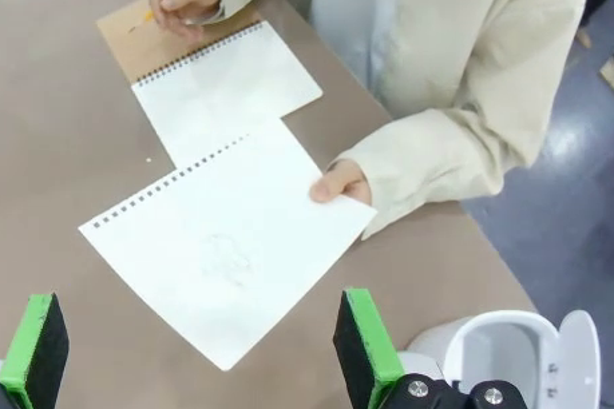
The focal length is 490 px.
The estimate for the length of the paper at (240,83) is 206 millimeters.
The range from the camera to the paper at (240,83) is 616 millimeters.
